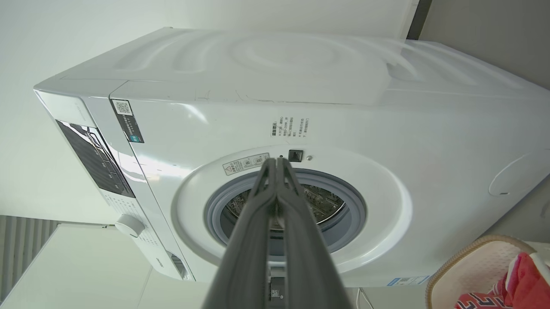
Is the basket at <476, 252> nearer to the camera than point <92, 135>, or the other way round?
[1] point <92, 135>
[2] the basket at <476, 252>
1

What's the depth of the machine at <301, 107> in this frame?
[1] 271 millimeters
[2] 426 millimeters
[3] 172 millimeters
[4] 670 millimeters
1

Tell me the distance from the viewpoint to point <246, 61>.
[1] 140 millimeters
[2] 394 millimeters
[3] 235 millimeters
2

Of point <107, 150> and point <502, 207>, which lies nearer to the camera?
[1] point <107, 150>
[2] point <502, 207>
1

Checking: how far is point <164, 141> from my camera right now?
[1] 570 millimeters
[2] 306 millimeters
2

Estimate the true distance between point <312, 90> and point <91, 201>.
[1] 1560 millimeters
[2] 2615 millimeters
1

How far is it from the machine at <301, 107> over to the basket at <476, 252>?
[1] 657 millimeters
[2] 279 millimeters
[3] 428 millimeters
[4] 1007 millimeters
3

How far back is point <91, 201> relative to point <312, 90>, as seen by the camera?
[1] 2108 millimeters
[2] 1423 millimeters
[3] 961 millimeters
3

